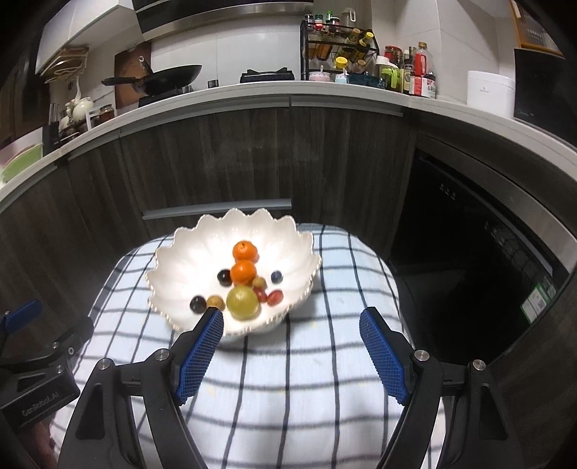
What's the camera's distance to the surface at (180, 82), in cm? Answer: 62.3
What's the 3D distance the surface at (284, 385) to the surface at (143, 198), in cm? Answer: 77.5
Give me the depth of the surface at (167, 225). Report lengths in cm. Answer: 75.1
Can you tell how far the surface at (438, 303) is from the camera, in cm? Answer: 54.5
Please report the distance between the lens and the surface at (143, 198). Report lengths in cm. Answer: 67.1
